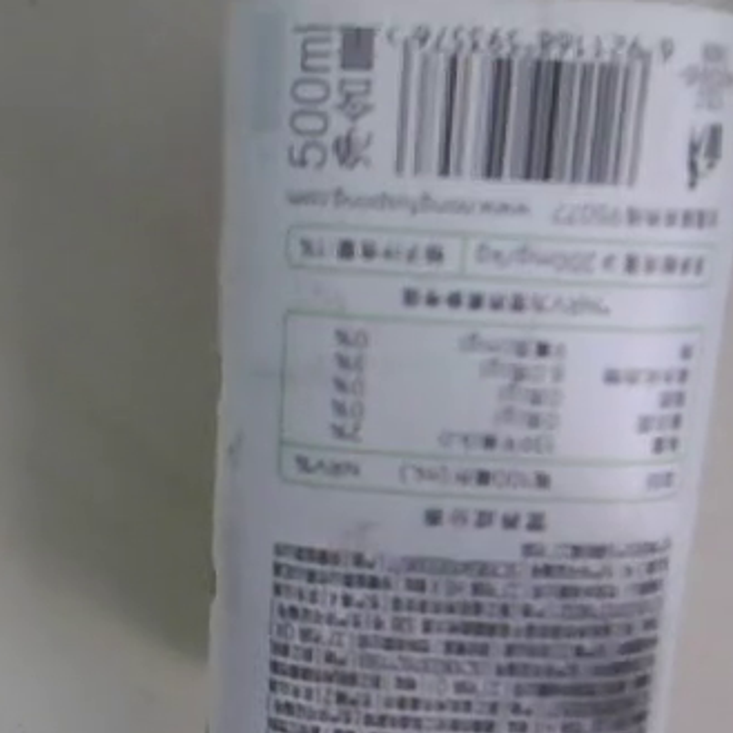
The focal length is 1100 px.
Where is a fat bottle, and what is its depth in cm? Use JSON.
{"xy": [455, 446], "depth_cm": 11.9}
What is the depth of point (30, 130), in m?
0.171
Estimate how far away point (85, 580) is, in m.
0.190
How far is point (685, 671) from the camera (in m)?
0.195
